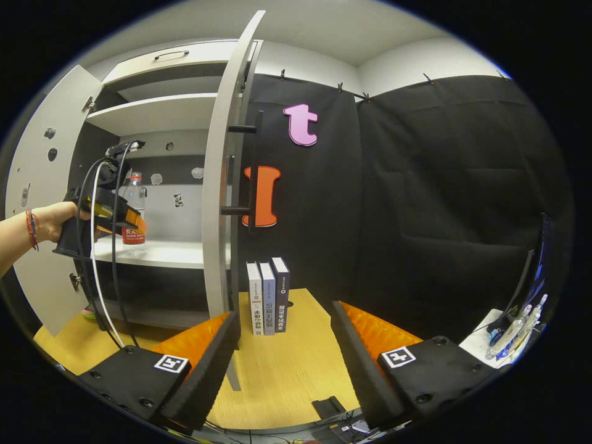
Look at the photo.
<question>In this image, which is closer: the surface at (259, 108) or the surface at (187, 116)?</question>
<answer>the surface at (187, 116)</answer>
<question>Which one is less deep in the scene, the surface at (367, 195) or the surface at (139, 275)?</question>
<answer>the surface at (139, 275)</answer>
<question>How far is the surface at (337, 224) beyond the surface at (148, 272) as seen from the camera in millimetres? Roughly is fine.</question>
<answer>about 362 millimeters</answer>
